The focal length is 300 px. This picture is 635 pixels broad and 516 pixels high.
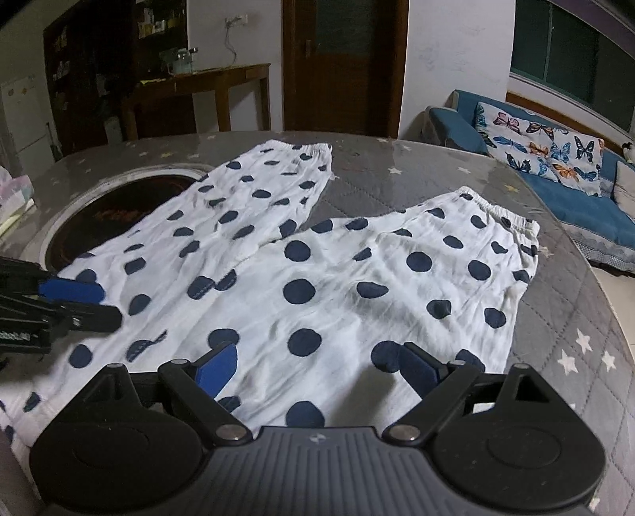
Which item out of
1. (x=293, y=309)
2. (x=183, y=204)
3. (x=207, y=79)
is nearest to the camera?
(x=293, y=309)

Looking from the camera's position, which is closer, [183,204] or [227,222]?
[227,222]

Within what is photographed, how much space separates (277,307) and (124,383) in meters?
0.130

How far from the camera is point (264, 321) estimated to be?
187 millimetres

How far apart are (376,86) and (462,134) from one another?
116.3 cm

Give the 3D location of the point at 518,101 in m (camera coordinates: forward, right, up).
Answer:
(1.629, 1.615, 1.399)

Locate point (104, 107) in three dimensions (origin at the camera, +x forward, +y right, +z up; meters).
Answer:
(2.499, -2.657, 2.097)

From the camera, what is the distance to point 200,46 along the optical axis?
1.701 m

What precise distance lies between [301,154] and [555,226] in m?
0.385

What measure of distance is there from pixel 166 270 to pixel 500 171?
53.9 centimetres

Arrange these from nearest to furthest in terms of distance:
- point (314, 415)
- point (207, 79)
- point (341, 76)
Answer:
point (314, 415)
point (207, 79)
point (341, 76)

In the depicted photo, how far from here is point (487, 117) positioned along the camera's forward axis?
149.0 centimetres

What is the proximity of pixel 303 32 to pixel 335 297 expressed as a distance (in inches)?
93.98

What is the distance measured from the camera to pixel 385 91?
1944mm

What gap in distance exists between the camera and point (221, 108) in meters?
1.350

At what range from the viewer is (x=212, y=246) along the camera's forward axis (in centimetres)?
22.8

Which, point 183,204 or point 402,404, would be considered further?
point 183,204

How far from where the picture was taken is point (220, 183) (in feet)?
1.143

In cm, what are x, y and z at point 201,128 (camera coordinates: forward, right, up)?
(220.3, -102.2, 129.3)

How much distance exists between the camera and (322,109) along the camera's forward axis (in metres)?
2.148

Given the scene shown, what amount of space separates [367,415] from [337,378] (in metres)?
0.027

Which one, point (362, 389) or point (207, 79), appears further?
point (207, 79)

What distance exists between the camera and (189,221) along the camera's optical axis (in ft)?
0.924
